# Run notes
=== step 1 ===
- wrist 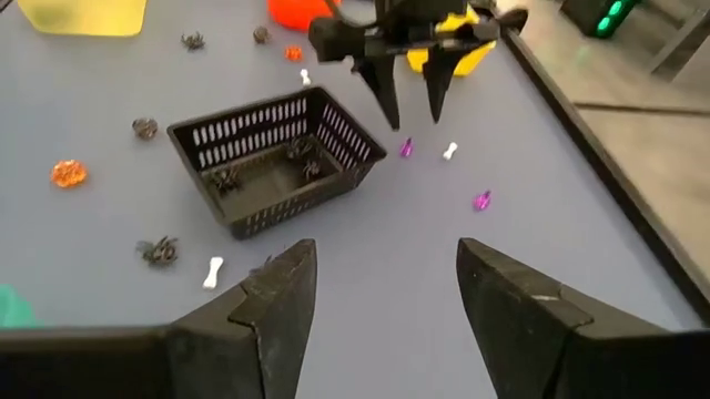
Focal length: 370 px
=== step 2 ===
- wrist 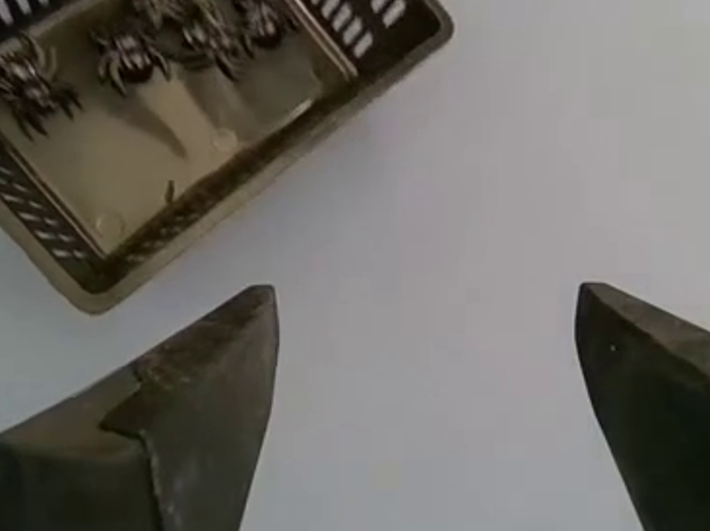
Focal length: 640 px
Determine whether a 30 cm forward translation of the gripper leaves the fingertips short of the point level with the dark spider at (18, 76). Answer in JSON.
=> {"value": false}
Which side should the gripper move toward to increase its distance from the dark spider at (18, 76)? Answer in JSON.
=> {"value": "right"}
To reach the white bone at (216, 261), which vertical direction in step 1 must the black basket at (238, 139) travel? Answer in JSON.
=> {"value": "down"}
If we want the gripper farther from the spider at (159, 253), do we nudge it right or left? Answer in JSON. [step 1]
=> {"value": "right"}
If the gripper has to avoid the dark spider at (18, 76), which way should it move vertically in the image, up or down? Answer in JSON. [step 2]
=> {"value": "down"}
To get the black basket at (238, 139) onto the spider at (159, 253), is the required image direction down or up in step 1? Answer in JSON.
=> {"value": "down"}
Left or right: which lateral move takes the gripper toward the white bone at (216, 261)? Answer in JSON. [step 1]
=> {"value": "left"}
